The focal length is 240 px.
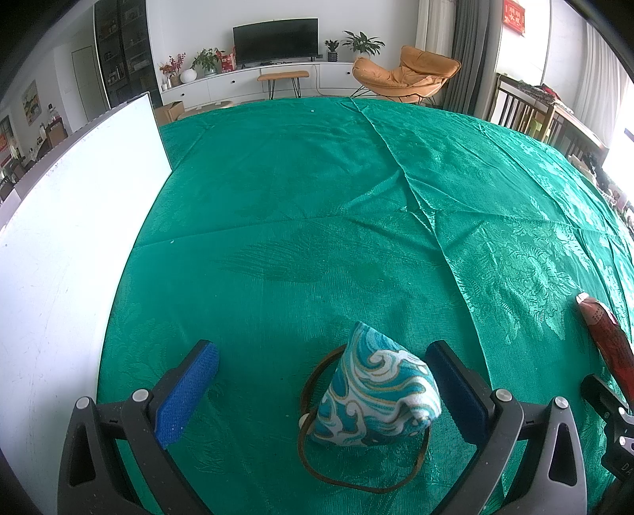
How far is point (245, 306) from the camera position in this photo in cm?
13.0

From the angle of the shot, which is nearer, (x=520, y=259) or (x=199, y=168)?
(x=520, y=259)

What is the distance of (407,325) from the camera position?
126 mm

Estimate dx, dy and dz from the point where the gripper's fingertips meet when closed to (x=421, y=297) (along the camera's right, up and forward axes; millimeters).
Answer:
(60, 20, 5)

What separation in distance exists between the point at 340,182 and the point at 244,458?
201 mm

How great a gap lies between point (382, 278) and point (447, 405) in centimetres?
8.3

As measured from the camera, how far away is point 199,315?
126 millimetres

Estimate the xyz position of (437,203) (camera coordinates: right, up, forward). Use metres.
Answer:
(0.099, 0.058, 0.186)

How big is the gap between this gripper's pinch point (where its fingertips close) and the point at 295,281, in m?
0.03

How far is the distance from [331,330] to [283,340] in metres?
0.03

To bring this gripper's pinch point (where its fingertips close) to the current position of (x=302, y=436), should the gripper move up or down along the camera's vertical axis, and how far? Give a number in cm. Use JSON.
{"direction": "down", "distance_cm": 3.8}

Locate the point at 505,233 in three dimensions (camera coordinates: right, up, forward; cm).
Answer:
(16.4, 3.4, 17.0)

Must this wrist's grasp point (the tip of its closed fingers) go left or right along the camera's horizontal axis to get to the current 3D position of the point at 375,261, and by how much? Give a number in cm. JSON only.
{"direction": "right", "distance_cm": 3.5}

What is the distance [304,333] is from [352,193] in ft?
0.39

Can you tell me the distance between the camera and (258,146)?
23.7cm

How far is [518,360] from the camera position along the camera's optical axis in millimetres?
109

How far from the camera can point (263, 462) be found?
8.5 centimetres

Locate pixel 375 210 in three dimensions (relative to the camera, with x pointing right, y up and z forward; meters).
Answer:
(0.041, 0.046, 0.177)

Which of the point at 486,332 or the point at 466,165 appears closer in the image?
the point at 486,332

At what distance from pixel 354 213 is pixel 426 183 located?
0.09 m

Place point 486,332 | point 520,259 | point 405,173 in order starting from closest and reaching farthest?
point 486,332 < point 520,259 < point 405,173

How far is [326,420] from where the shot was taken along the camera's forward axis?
0.08 metres

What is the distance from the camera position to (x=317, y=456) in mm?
88

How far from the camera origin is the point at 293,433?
0.311 ft

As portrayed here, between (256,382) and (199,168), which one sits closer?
(256,382)

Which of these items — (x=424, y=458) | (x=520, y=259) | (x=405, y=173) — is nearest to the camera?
(x=424, y=458)

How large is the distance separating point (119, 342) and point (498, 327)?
0.795ft
